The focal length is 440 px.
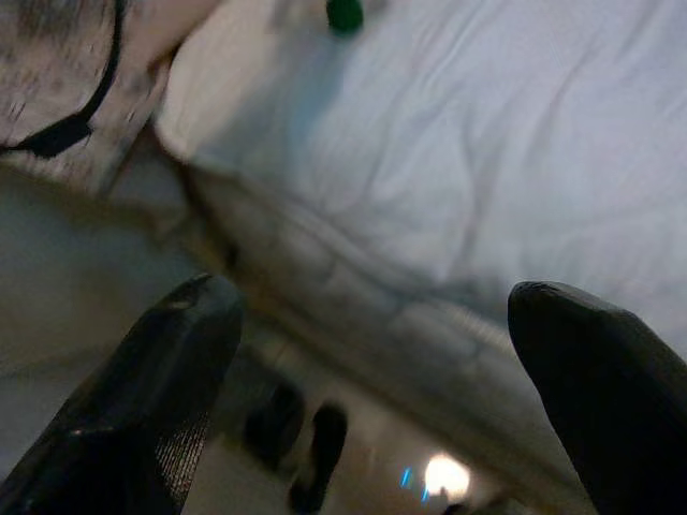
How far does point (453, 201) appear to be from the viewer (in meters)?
0.280

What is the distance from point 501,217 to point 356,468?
0.760 metres

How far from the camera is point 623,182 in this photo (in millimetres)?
239

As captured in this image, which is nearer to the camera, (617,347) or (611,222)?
(617,347)

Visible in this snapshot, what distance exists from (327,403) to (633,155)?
2.545 feet

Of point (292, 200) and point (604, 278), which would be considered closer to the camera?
point (604, 278)

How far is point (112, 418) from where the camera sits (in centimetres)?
5.8

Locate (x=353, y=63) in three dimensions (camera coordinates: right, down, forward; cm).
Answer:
(0.8, -13.9, 31.9)

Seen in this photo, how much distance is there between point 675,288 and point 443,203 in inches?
5.21

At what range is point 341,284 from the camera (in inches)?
16.59

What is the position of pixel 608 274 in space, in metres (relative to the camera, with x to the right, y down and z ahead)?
(0.146, 0.012, 0.239)

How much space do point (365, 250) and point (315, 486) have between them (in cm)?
70.9

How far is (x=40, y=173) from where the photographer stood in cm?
31.7

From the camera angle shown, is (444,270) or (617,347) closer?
(617,347)

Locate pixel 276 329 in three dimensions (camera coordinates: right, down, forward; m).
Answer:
(-0.134, 0.154, 0.870)

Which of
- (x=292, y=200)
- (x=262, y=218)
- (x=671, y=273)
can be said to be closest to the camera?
(x=671, y=273)

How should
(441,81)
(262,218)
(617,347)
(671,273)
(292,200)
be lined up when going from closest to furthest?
(617,347) < (671,273) < (441,81) < (292,200) < (262,218)

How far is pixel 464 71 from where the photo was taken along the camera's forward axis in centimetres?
29.3

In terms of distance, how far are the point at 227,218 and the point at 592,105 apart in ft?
1.153

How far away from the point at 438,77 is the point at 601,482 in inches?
10.84

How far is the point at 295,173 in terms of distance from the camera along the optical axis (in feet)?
1.137

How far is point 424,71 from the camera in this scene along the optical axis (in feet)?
0.988

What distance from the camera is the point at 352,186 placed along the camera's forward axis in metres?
0.316
